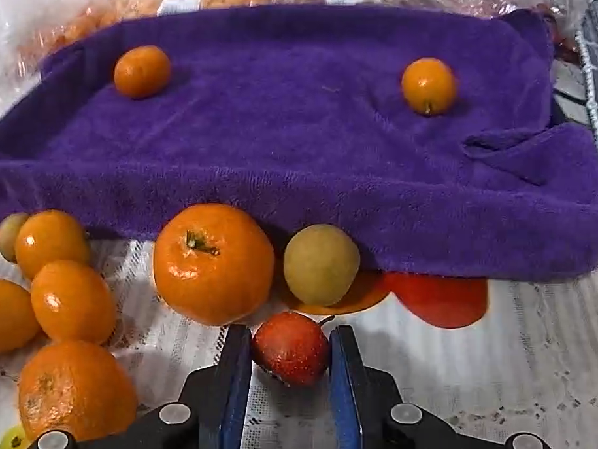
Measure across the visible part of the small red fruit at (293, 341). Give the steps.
True span ≈ 1.9 cm
Edges: (276, 377), (306, 317)
Apparent span = √((306 - 276)² + (377 - 317)²) = 67 px
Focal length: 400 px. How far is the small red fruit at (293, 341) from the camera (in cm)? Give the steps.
Depth = focal length · true span / apparent span = 400 · 1.9 / 67 = 11.3 cm
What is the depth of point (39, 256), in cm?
14.1
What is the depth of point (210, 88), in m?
0.26
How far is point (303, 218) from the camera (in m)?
0.14
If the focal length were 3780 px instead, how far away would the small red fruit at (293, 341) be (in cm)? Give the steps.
Depth = focal length · true span / apparent span = 3780 · 1.9 / 67 = 107.2 cm
